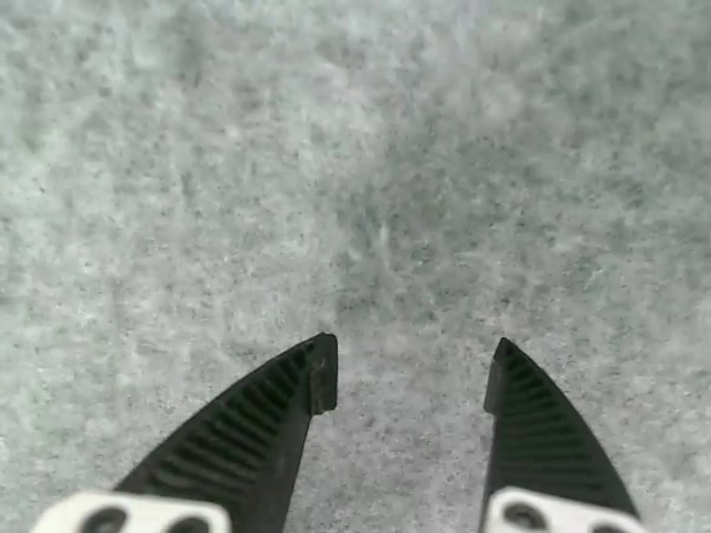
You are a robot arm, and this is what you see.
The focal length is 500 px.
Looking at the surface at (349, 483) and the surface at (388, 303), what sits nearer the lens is the surface at (388, 303).
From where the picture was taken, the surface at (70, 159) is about 11.7 cm away.
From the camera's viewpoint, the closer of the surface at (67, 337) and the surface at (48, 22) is the surface at (48, 22).
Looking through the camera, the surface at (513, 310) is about 13.3 cm away.
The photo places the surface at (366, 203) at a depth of 12.1 cm.
